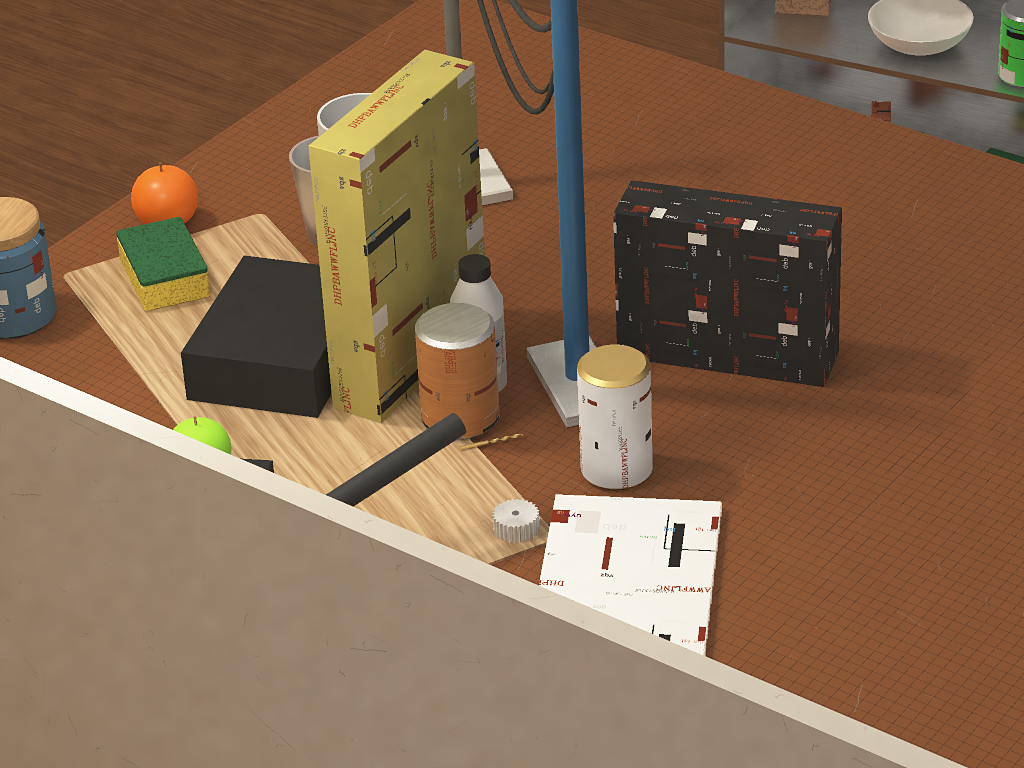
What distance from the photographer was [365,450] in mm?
2880

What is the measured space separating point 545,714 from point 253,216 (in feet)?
4.181

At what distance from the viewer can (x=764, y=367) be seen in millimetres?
2944

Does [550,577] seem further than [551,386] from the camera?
No

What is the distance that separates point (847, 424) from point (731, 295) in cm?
16.3

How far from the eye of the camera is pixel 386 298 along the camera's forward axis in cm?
285.7

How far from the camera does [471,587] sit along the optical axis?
2029 millimetres

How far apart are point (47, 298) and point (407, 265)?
40.9 cm

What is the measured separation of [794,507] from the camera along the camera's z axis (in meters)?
2.786

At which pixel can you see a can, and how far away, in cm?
[458,367], 283.6 cm

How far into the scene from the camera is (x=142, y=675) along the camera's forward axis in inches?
91.46

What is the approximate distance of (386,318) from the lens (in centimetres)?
286.7

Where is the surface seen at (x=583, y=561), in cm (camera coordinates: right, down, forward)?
(6.3, 15.6, 271.9)

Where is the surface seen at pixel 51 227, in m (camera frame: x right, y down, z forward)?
(-0.742, -0.252, 4.969)

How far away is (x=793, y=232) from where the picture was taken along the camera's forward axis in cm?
285.4

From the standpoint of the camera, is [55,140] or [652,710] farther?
[55,140]

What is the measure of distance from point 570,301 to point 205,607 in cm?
75.1

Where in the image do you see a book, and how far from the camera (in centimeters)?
[637,561], 271.5 centimeters
